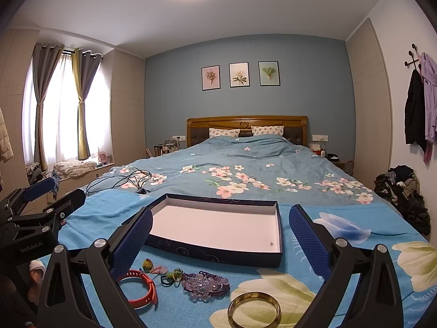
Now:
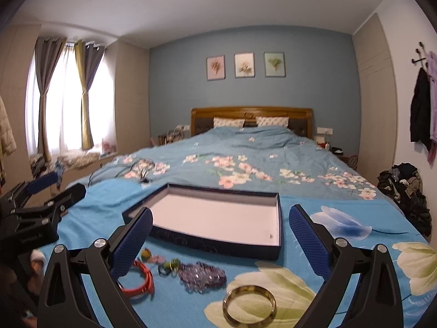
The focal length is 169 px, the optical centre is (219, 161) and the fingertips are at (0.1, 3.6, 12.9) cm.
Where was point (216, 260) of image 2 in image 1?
[218, 269]
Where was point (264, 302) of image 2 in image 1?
[268, 307]
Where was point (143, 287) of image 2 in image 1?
[146, 297]
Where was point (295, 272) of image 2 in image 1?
[297, 278]
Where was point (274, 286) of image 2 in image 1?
[277, 292]
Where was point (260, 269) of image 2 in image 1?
[262, 276]
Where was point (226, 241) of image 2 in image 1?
[227, 250]
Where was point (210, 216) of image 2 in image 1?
[210, 225]
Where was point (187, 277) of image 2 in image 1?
[190, 286]
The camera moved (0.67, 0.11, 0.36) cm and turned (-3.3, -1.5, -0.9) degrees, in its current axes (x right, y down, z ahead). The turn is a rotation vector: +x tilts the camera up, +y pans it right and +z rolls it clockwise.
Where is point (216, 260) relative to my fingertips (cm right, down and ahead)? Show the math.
In image 1: (218, 269)
Lens distortion: too large to triangulate
Estimated depth: about 22.4 cm
Right of the camera: about -0.5 cm
Down from the camera: about 15.0 cm
Offset = (right, down, depth) - fingertips = (-0.5, 15.0, 22.4) - (0.1, 3.6, 12.9) = (-0.6, 11.4, 9.5) cm
Would the fingertips close on that exact spot? no
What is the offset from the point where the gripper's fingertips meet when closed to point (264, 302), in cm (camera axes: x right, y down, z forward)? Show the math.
In image 1: (268, 307)
Lens distortion: too large to triangulate
Estimated depth: about 14.4 cm
Right of the camera: about 5.3 cm
Down from the camera: about 16.8 cm
Offset = (right, down, depth) - fingertips = (5.3, 16.8, 14.4) - (0.1, 3.6, 12.9) = (5.2, 13.2, 1.5) cm
Would the fingertips close on that exact spot? no
